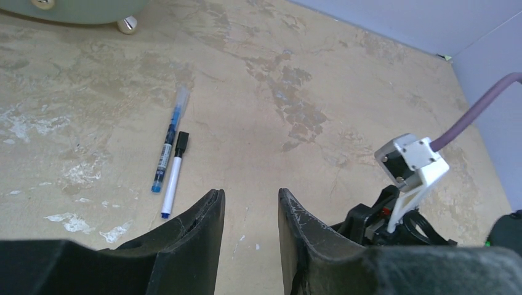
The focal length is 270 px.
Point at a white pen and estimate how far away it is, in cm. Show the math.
Pixel: (181, 141)
Edge pixels: (164, 218), (184, 132)
Apparent size = √((184 − 164)² + (218 − 132)²) = 88 px
Actual size ≈ 10.4 cm
Depth = focal length × actual size / apparent size = 270 × 10.4 / 88 = 31.9 cm
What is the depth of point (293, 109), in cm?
43.1
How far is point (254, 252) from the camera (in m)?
0.318
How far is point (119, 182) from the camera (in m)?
0.285
